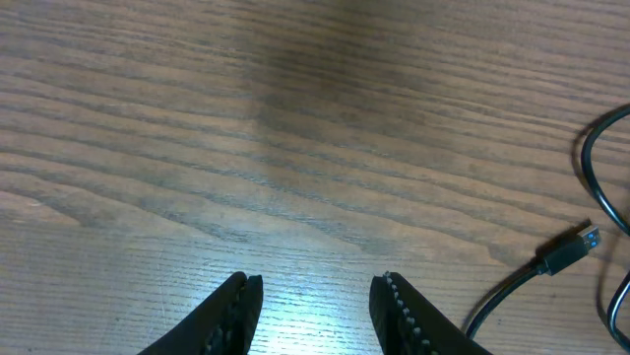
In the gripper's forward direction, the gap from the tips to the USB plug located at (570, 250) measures 9 cm.
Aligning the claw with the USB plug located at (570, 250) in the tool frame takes 16 cm to the right and 5 cm down.
